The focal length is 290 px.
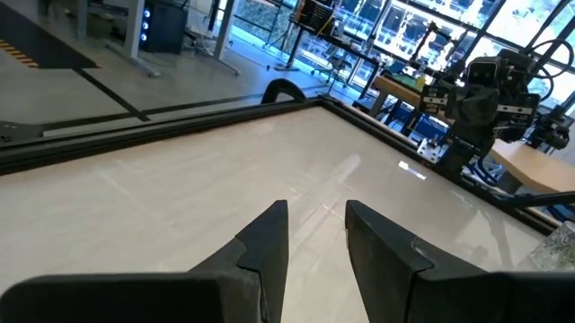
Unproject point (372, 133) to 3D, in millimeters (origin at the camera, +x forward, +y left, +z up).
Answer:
(761, -214, 82)

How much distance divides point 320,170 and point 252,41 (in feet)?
16.930

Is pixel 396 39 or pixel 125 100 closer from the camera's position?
pixel 125 100

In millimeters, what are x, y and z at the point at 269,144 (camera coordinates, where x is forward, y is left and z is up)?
(496, 36, 35)

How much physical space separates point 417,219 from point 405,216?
25 millimetres

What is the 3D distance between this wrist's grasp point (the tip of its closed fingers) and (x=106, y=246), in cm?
20.8

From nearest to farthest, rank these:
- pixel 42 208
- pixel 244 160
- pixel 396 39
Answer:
pixel 42 208 < pixel 244 160 < pixel 396 39

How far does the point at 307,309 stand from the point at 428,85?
0.497 meters

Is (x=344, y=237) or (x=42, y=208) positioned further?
(x=344, y=237)

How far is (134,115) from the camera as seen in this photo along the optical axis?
6.537ft

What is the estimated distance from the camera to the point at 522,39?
331.2cm

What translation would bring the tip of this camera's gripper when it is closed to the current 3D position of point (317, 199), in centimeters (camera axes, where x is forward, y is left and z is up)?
(30.2, -2.8, -3.1)

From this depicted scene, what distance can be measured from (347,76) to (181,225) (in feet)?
15.330

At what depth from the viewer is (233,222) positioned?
31.0cm

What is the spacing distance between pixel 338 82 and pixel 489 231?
14.642ft

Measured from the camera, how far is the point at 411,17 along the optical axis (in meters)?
3.834

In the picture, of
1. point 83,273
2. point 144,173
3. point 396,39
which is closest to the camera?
point 83,273

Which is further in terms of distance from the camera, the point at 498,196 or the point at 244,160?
the point at 498,196

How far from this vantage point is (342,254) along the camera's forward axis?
0.335 meters

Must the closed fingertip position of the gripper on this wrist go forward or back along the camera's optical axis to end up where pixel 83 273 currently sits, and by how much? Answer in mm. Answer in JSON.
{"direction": "forward", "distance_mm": 97}

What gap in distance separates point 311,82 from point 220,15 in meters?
1.646

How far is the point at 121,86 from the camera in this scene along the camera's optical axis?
7.459ft

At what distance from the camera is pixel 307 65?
4.865 metres

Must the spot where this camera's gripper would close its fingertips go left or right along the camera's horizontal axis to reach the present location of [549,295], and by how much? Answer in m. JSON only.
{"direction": "right", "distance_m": 0.022}

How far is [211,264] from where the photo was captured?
0.063 meters

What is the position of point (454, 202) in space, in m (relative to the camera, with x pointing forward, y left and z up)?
(0.598, -0.338, -0.078)

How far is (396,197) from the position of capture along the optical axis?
0.510 m
